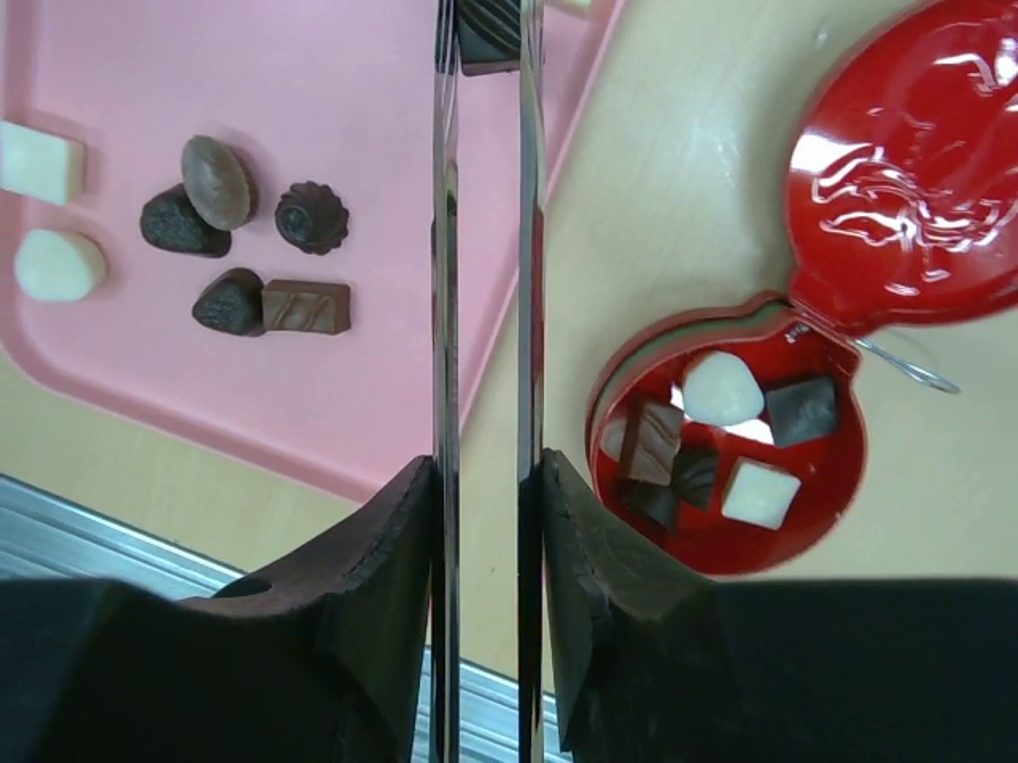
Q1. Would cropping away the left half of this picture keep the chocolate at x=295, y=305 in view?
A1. no

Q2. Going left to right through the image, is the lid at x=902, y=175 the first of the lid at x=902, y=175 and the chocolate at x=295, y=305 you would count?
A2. no

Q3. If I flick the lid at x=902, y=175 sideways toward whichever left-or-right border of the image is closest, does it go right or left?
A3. right

